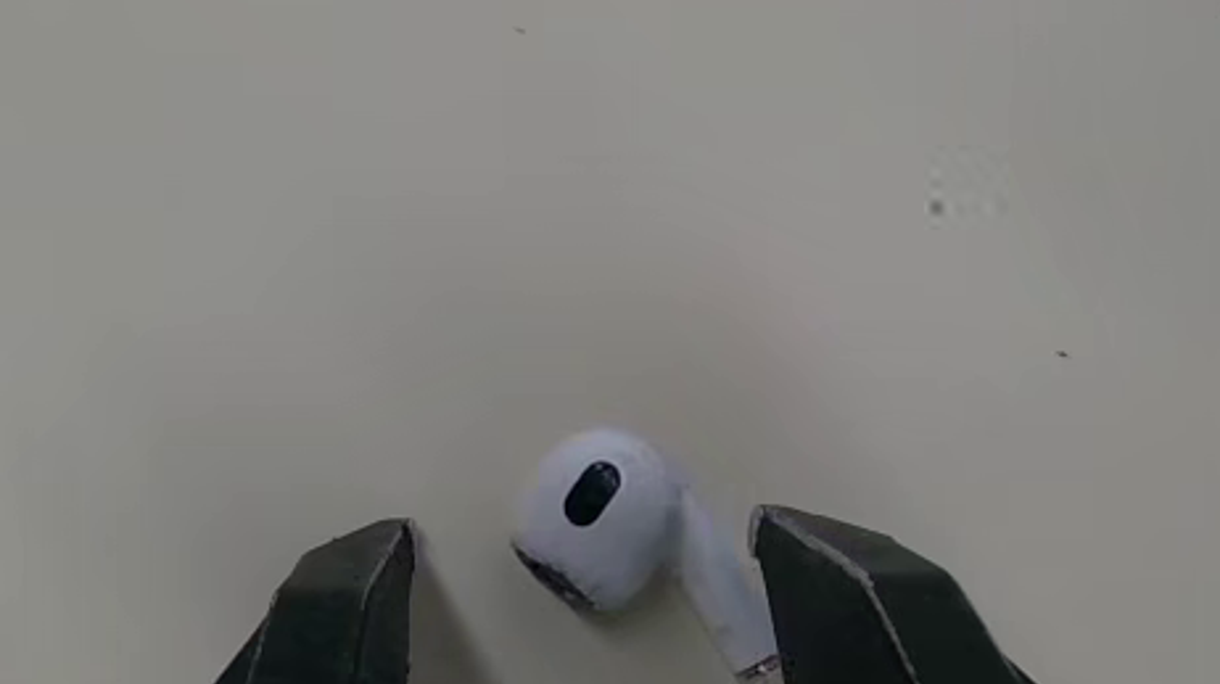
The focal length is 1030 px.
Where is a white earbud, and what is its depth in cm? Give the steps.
Pixel: (611, 518)
Edges: (543, 460), (758, 674)
Apparent span = √((758 − 543)² + (674 − 460)²) = 303 px
Actual span ≈ 3.1 cm
Distance from the camera = focal length × actual span ÷ apparent span = 1030 × 3.1 ÷ 303 = 10.5 cm
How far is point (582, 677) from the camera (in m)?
0.102
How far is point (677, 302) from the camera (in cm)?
11.4
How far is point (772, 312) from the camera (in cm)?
11.6
